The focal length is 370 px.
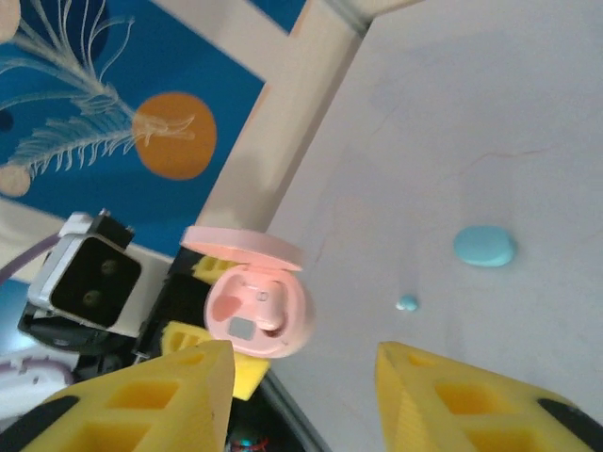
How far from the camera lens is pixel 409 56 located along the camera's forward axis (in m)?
0.64

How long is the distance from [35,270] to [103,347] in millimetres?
497

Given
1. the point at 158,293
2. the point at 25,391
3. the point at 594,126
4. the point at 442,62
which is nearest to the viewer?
the point at 158,293

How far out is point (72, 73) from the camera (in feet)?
1.98

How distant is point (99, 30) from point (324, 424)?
2.292 feet

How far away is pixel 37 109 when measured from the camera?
23.32 inches

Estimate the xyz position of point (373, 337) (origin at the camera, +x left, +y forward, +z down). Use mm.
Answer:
(-95, 468, 144)

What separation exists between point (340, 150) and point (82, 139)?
0.46 metres

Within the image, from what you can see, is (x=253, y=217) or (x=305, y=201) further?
(x=253, y=217)

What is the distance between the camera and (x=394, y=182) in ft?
1.80

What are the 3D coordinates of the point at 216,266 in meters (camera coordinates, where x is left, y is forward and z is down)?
(0.046, 0.207, 0.024)

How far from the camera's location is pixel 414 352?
82 millimetres

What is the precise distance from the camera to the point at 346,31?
0.83 metres

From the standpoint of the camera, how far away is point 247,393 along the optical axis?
185 millimetres

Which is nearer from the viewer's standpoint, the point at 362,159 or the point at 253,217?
the point at 362,159

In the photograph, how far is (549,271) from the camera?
343 millimetres

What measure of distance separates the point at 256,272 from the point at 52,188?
2.006 feet
